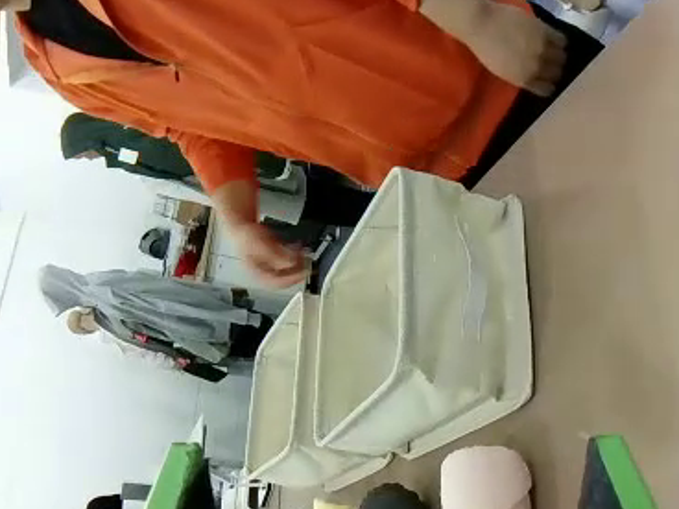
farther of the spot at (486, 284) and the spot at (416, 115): The spot at (416, 115).
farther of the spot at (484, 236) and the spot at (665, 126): The spot at (484, 236).
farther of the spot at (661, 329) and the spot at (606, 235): The spot at (606, 235).
